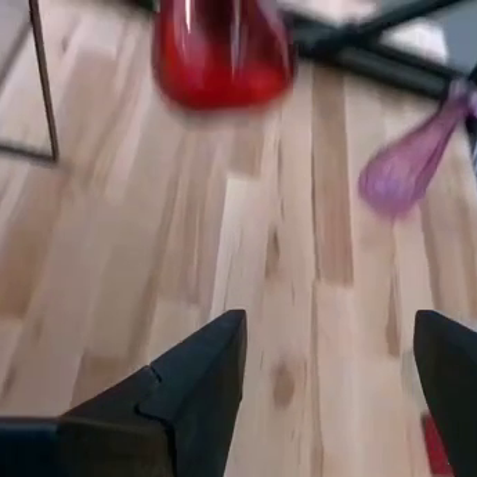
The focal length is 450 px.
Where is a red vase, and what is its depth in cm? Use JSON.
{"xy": [224, 61], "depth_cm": 18.4}
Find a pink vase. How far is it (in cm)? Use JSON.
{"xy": [401, 166], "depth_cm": 46.3}
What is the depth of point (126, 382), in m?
0.069
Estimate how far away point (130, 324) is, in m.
0.342
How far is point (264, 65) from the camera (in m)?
0.191
